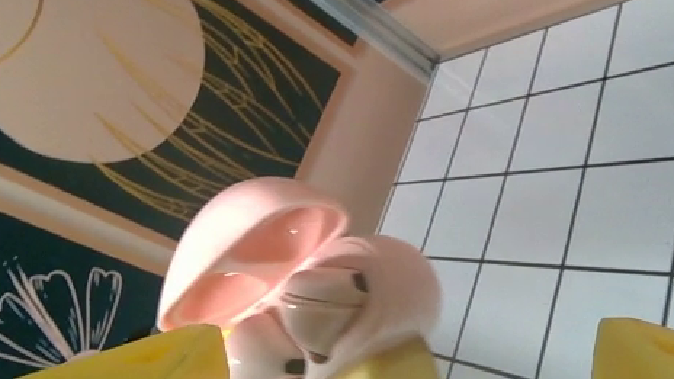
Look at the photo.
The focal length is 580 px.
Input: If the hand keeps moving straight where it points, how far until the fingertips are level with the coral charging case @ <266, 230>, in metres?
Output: 0.021 m
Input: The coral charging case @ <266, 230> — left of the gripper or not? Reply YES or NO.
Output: YES
